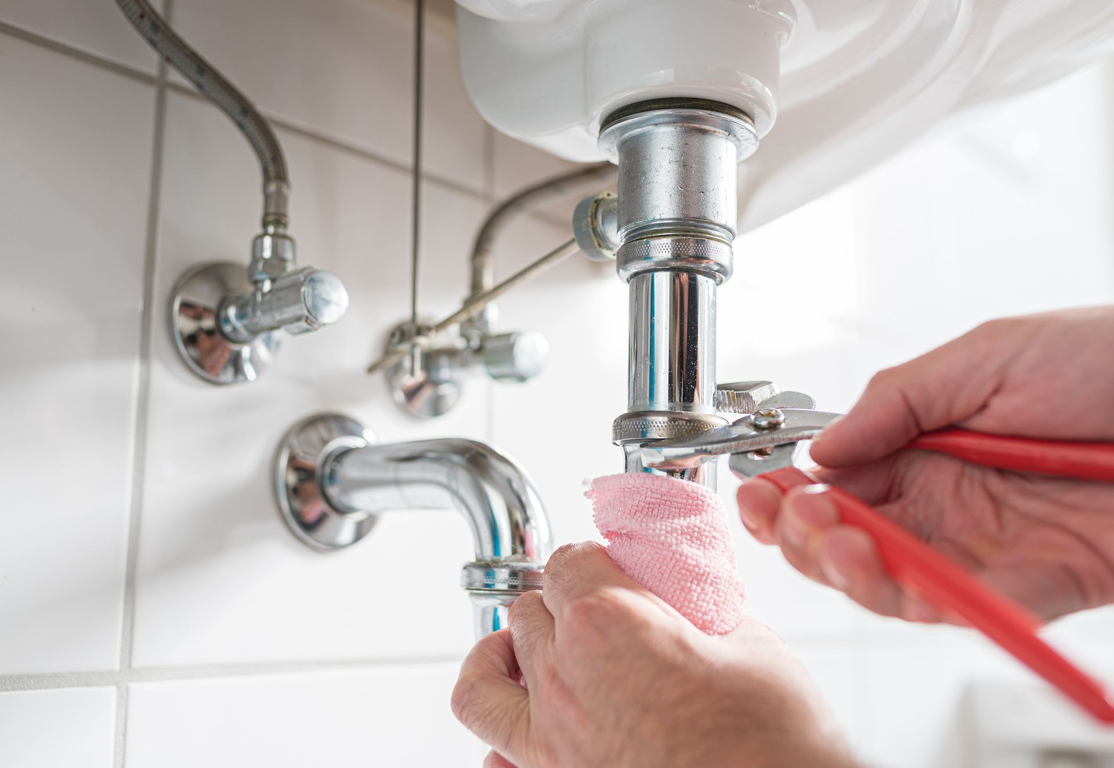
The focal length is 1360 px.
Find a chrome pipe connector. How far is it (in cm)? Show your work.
Location: (673, 260)
Endpoints: (653, 471), (683, 99)
Span in pixels = √((683 − 653)² + (471 − 99)²) = 373 px
Real span ≈ 14.2 cm
Distance from the camera = focal length × real span ÷ span in pixels = 1360 × 14.2 ÷ 373 = 51.8 cm
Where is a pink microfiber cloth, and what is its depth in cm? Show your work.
Location: (672, 544)
Endpoints: (610, 476), (740, 619)
Span in pixels = √((740 − 610)² + (619 − 476)²) = 193 px
Real span ≈ 7.0 cm
Distance from the camera = focal length × real span ÷ span in pixels = 1360 × 7.0 ÷ 193 = 49.3 cm
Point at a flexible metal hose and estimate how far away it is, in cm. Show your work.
Location: (526, 204)
Endpoints: (471, 262), (610, 163)
Span in pixels = √((610 − 471)² + (262 − 163)²) = 171 px
Real span ≈ 8.9 cm
Distance from the camera = focal length × real span ÷ span in pixels = 1360 × 8.9 ÷ 171 = 70.8 cm
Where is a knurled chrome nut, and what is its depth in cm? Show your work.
Location: (662, 425)
Endpoints: (612, 429), (726, 420)
Span in pixels = √((726 − 612)² + (429 − 420)²) = 114 px
Real span ≈ 4.3 cm
Distance from the camera = focal length × real span ÷ span in pixels = 1360 × 4.3 ÷ 114 = 51.3 cm
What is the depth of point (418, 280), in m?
0.695
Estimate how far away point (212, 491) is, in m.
0.610
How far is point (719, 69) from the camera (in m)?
0.508
